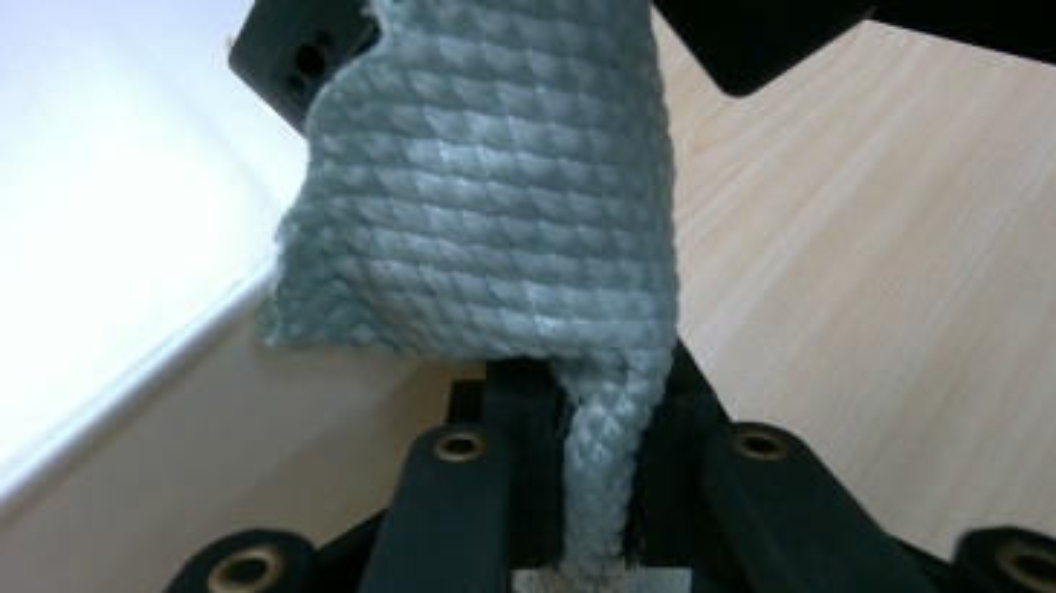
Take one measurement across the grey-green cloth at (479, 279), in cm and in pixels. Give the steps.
Physical span: about 5.2 cm
Edges: (279, 245), (675, 314)
Span in the image = sqrt((675 - 279)^2 + (314 - 245)^2) = 402 px
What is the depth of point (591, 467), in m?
0.08
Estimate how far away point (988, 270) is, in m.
0.22
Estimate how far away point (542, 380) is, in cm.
8.3
